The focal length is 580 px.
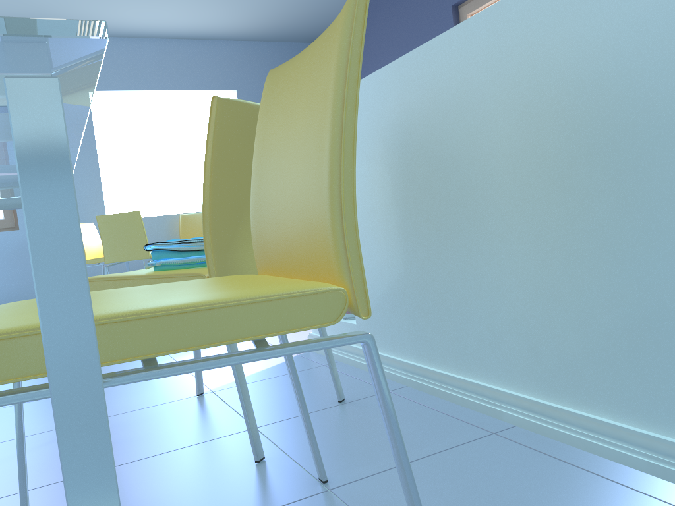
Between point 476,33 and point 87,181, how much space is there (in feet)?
17.2

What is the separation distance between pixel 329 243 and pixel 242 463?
0.66 m

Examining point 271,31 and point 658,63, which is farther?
point 271,31

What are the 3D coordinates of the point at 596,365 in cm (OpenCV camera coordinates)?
(43, 19, 97)

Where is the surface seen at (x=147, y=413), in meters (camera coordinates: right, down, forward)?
(-0.50, 0.42, 1.53)

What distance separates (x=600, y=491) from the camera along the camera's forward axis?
86cm

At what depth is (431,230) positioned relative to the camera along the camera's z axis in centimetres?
134

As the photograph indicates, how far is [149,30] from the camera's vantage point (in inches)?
224

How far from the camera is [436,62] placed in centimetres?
124

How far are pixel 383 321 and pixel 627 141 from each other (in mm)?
862

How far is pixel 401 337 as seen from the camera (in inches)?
59.7

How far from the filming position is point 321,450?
3.73 ft

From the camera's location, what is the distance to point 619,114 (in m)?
0.87

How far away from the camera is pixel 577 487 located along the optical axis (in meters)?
0.88

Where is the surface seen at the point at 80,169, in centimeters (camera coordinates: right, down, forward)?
(-247, -80, 560)

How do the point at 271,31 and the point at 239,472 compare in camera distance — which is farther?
the point at 271,31

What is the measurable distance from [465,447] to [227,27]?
5.61 m

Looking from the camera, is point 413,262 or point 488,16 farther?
point 413,262

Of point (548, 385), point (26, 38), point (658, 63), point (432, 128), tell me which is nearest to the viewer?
point (26, 38)

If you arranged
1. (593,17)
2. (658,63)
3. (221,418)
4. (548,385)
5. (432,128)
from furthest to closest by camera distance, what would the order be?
1. (221,418)
2. (432,128)
3. (548,385)
4. (593,17)
5. (658,63)

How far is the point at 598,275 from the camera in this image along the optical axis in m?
0.94

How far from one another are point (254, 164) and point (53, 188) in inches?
22.1

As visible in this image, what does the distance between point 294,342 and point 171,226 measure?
5.62 m
